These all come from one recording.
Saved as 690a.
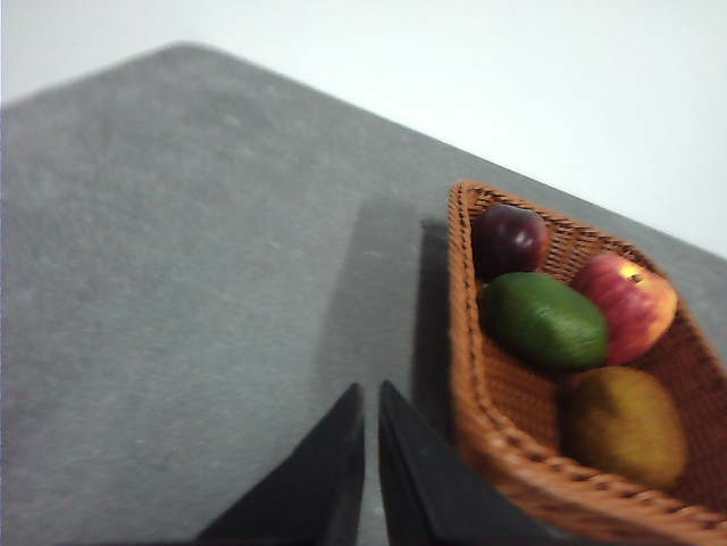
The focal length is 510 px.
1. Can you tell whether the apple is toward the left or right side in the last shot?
right
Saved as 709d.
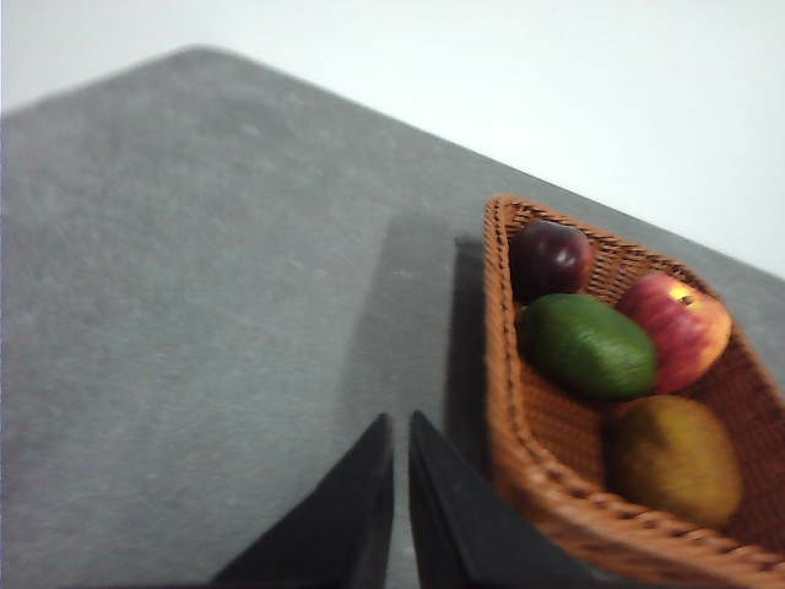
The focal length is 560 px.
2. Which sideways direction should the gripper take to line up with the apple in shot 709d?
right
